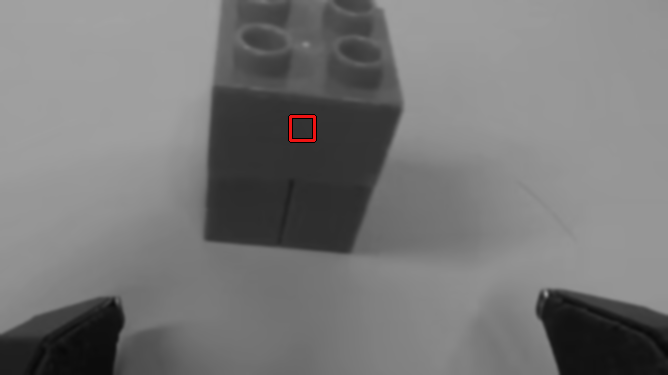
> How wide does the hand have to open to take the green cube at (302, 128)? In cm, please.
Approx. 3.0 centimeters.
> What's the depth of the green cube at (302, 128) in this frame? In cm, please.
Approx. 10.2 centimeters.
